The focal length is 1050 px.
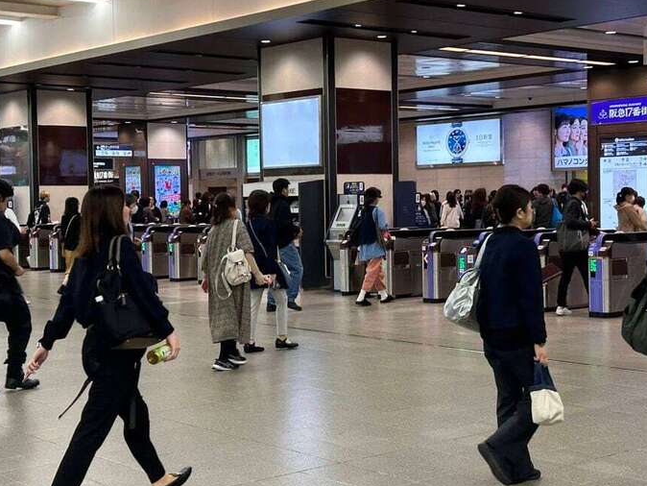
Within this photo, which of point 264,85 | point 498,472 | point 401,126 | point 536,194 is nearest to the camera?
point 498,472

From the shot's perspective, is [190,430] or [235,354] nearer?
[190,430]

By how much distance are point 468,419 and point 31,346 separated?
19.2ft

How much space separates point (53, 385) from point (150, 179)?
1131 inches

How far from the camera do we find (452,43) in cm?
1699

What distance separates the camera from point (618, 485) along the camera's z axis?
5052 mm

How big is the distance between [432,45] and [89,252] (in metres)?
13.1

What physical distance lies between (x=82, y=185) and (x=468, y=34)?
10663mm

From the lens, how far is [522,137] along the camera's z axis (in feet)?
108

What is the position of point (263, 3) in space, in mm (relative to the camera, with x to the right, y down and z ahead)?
(-864, -3451, 15060)

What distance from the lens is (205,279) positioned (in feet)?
29.2

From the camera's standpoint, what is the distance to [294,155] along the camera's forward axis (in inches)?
652

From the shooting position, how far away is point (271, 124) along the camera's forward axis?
16.8m

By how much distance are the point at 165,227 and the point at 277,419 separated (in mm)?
13353

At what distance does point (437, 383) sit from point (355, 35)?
29.5 feet

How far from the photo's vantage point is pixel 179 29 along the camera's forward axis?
1651 centimetres

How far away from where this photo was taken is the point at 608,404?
699 cm

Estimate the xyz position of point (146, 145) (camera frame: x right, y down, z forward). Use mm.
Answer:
(-6193, -3408, 36689)

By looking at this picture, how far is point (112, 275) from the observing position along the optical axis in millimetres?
4581

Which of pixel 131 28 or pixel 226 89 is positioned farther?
pixel 226 89

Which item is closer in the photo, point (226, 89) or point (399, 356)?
point (399, 356)

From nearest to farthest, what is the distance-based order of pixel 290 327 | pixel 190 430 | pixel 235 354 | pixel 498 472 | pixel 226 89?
pixel 498 472
pixel 190 430
pixel 235 354
pixel 290 327
pixel 226 89

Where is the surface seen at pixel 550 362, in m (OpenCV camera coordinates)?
(1.93, 1.01, 8.89)
